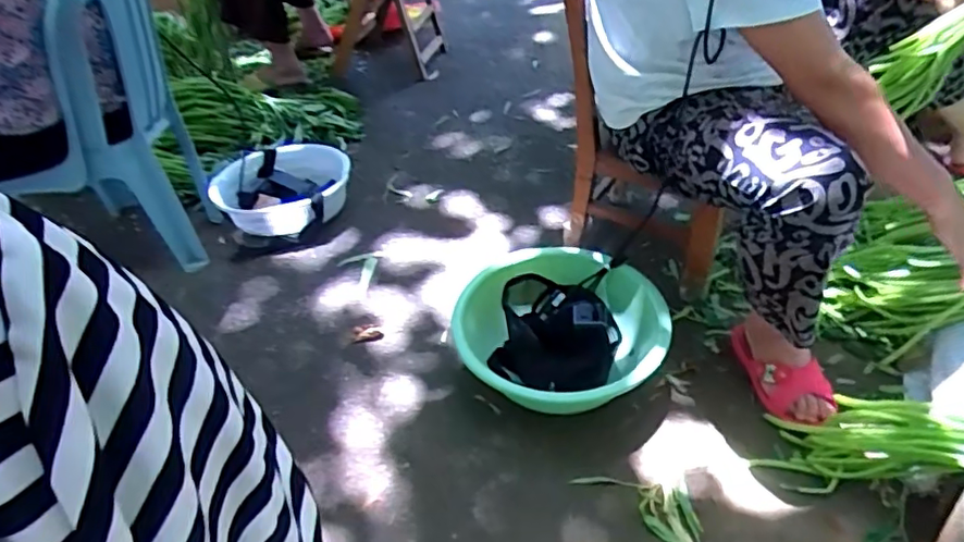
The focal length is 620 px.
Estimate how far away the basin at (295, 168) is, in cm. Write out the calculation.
Edge pixels: (208, 191), (347, 191)
Physical size: about 33.9 cm
Apparent size = 347 - 208 = 139 px
Distance = focal length * physical size / apparent size = 620 * 33.9 / 139 = 151.2 cm
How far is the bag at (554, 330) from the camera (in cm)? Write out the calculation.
Edge pixels: (487, 360), (614, 360)
Physical size: about 21.9 cm
Apparent size = 614 - 487 = 127 px
Distance = focal length * physical size / apparent size = 620 * 21.9 / 127 = 106.9 cm
